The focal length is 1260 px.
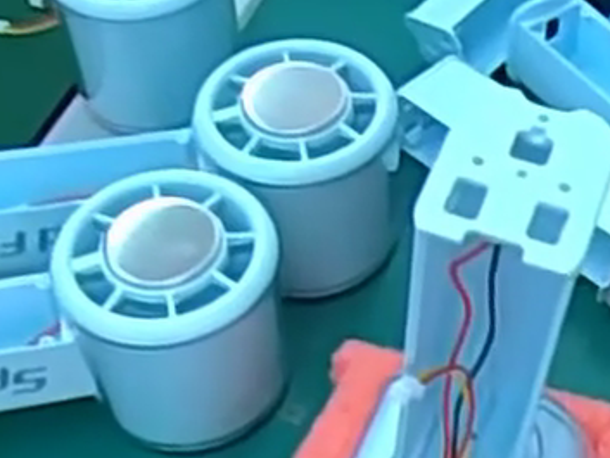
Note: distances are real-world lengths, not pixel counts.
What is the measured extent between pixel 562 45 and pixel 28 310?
20.3cm

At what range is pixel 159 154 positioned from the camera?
381 mm

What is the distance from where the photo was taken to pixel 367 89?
0.36 meters

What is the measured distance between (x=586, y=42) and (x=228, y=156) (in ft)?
0.48

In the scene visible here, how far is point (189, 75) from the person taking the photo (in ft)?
1.40

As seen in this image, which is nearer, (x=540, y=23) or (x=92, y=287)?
(x=92, y=287)

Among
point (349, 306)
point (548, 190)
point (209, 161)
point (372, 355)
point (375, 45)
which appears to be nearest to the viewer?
point (548, 190)

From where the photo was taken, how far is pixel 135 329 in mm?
309

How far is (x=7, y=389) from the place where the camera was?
13.25 inches

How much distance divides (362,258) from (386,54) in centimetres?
14.9

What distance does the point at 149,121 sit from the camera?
1.419 ft

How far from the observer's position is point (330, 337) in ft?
1.26

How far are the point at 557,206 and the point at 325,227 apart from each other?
19.1 centimetres

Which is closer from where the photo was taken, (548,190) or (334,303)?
(548,190)

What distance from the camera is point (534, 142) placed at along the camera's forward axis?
0.19 meters

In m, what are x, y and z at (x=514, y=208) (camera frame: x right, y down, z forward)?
(0.031, -0.003, 0.185)

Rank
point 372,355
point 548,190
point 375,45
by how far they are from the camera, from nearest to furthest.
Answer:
point 548,190 → point 372,355 → point 375,45

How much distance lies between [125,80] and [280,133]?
100mm

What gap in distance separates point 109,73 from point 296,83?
9.5 centimetres

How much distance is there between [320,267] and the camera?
1.237 feet

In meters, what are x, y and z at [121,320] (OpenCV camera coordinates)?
(-0.044, 0.022, 0.310)

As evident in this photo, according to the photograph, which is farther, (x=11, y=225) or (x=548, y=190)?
(x=11, y=225)

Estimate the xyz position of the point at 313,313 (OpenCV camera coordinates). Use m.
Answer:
(0.003, 0.026, 0.381)
